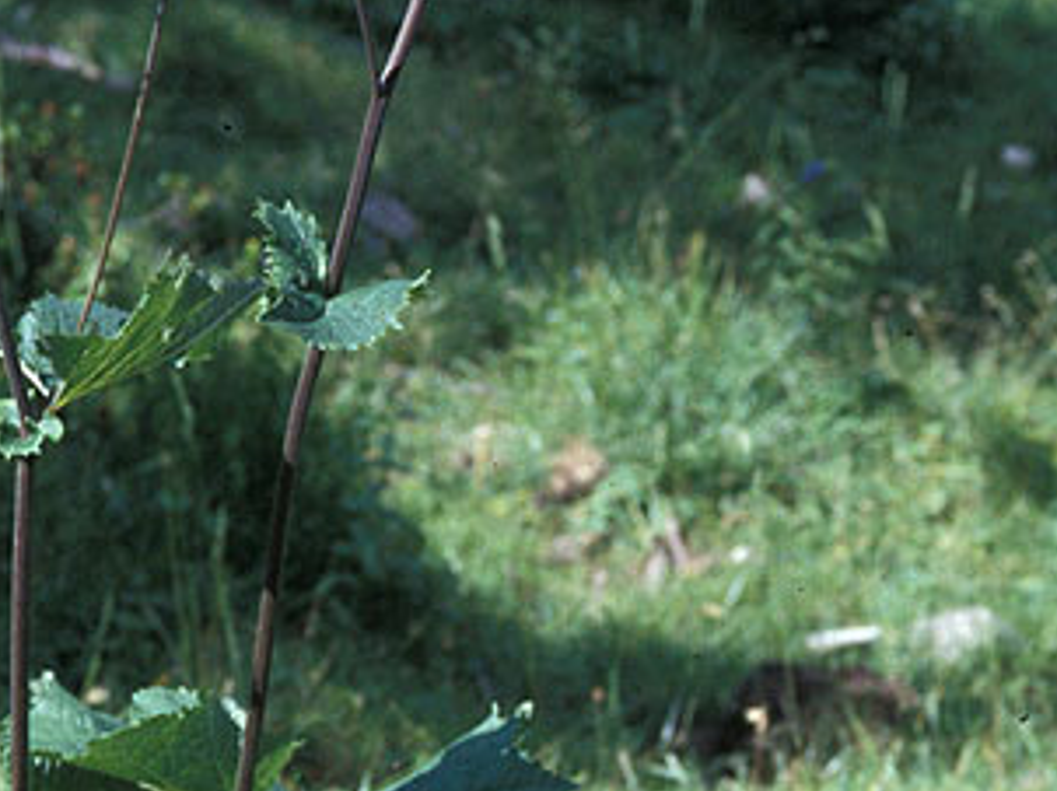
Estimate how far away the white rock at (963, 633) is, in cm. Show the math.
Opposite edges: (913, 652), (1000, 620)
True span: about 19.2 cm
Span in the image = sqrt((1000 - 913)^2 + (652 - 620)^2) = 93 px
Focal length: about 2330 px
Distance = focal length * true span / span in the image = 2330 * 19.2 / 93 = 481.0 cm
